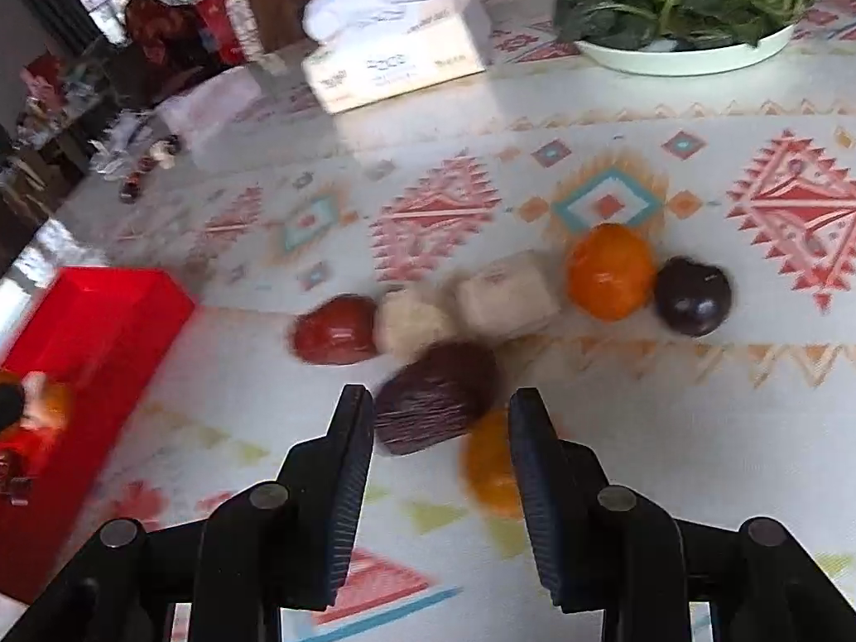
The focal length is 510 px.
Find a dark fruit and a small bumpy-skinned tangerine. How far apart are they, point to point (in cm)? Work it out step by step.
Dark fruit: at (694, 293), depth ≈ 14.6 cm
Small bumpy-skinned tangerine: at (611, 263), depth ≈ 16.0 cm
Difference across the image ≈ 2.6 cm
Depth difference = 16.0 − 14.6 = 1.4 cm
Total distance = √(difference across the image² + depth difference²) = √(2.6² + 1.4²) = 3.0 cm
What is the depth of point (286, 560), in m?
0.065
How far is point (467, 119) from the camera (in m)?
0.321
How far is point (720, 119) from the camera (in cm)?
22.6
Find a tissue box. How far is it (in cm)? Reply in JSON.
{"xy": [436, 40], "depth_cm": 34.4}
